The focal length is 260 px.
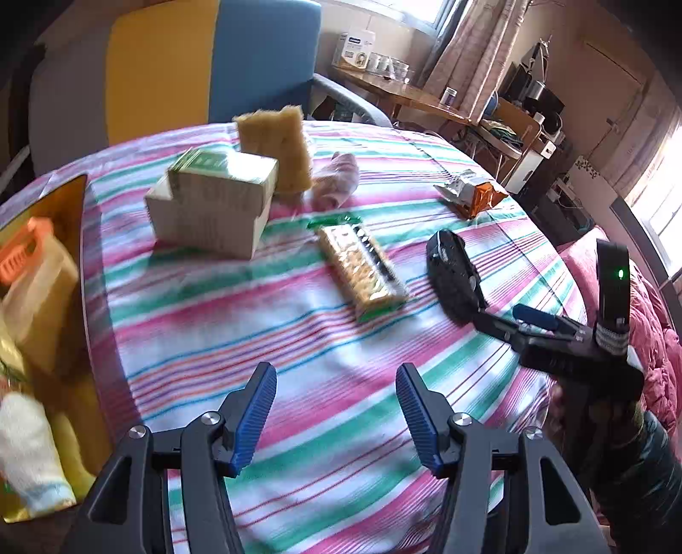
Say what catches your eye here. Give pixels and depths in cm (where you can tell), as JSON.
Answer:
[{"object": "pink quilt", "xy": [652, 341]}, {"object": "green-and-white carton", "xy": [213, 205], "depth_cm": 15.5}, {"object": "pink cloth", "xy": [337, 179], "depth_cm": 24.3}, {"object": "cracker packet", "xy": [362, 269], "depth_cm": 20.0}, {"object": "striped tablecloth", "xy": [320, 409], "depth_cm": 14.9}, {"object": "yellow sponge", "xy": [277, 145], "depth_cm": 18.9}]

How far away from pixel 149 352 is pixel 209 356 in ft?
0.14

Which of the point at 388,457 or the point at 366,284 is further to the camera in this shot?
the point at 366,284

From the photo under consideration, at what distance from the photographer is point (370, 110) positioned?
556 millimetres

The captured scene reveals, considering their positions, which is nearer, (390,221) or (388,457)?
(388,457)

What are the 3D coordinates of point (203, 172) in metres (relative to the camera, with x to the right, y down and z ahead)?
(-0.081, -0.077, 0.133)

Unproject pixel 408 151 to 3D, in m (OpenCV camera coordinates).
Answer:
(0.134, -0.268, 0.414)

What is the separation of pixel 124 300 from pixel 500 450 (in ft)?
0.77

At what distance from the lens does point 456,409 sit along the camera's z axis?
0.17 meters

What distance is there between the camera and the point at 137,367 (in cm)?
13.0

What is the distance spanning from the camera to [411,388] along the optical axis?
3.80 inches

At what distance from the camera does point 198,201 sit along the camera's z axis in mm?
152

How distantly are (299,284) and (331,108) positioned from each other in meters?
1.22

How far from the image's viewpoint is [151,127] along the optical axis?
1.818 ft

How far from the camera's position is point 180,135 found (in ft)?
0.94

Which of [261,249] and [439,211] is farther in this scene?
[439,211]

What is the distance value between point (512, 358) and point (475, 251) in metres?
0.14

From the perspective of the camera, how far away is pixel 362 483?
127 millimetres
